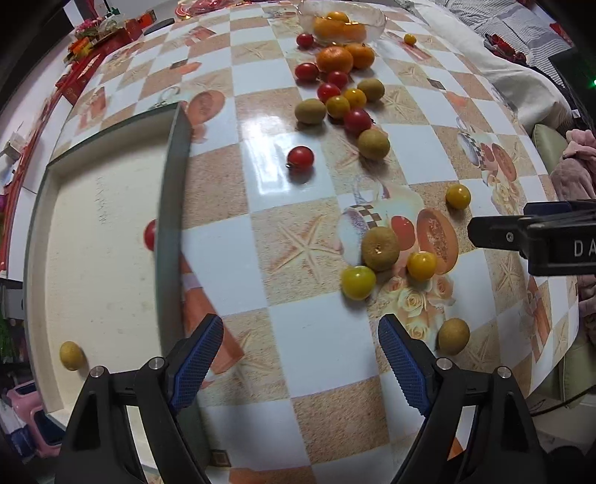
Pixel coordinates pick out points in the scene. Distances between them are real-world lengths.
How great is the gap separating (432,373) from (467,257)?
138 millimetres

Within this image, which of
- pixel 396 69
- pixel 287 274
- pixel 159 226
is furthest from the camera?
pixel 396 69

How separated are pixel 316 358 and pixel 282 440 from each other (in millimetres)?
72

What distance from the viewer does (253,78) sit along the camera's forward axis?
7.42 inches

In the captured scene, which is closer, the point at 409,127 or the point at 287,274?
the point at 287,274

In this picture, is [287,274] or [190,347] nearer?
[190,347]

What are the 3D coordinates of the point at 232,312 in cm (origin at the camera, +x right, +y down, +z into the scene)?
(-4.5, 3.9, 14.5)

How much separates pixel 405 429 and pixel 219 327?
161 mm

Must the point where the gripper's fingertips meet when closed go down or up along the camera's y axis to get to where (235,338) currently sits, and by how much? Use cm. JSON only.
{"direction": "down", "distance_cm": 2.1}

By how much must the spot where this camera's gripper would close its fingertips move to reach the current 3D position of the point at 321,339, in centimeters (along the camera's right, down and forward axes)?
(1.4, 2.1, 1.3)

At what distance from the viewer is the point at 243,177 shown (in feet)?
0.538

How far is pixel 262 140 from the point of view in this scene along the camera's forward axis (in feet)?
0.561

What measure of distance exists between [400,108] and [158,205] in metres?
0.235

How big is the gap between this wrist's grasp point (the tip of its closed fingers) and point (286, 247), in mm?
47

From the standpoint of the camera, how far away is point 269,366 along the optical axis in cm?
13.9

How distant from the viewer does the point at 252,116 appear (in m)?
0.176

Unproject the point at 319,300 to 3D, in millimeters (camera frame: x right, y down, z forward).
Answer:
(12, 30, 148)

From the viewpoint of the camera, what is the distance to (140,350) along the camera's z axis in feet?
0.429

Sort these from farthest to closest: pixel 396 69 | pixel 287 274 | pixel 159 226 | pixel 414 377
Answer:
pixel 396 69 → pixel 287 274 → pixel 159 226 → pixel 414 377

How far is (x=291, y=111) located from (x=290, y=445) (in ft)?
0.897

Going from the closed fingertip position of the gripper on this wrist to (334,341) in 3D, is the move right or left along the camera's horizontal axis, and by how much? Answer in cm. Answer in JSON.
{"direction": "right", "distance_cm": 2.3}

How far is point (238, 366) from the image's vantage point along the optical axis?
138 millimetres

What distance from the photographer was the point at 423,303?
149 mm

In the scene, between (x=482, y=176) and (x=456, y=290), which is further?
(x=482, y=176)

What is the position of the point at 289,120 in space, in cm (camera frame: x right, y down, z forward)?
(-0.9, -11.7, 17.6)

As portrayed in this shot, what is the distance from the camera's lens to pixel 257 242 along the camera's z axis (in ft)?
0.507

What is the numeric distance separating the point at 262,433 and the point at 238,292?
0.351 feet
